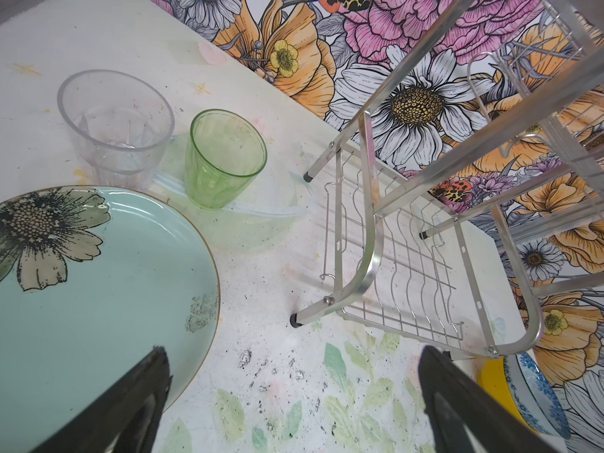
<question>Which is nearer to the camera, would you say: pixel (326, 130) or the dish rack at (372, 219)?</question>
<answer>The dish rack at (372, 219).</answer>
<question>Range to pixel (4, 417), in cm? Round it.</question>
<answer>17 cm.</answer>
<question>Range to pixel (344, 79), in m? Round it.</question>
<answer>0.51 m.</answer>
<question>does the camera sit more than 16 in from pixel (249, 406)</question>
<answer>No.</answer>
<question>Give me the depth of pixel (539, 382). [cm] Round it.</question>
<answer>46 cm.</answer>
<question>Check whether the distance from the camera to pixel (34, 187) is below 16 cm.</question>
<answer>No.</answer>
